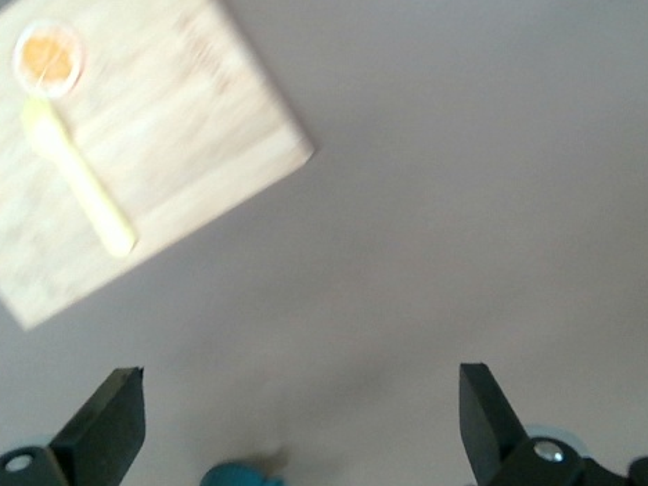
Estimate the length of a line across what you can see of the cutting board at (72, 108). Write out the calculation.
Real span ≈ 23.7 cm
Opposite edges: (7, 7), (163, 248)
Span in pixels = √((163 − 7)² + (248 − 7)²) = 287 px
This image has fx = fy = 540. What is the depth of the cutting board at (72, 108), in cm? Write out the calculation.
Distance = focal length × real span ÷ span in pixels = 540 × 23.7 ÷ 287 = 44.6 cm
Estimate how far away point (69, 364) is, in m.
0.529
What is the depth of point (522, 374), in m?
0.495
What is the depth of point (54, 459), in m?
0.108
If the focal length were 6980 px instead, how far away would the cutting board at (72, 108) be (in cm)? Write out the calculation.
Distance = focal length × real span ÷ span in pixels = 6980 × 23.7 ÷ 287 = 576.4 cm
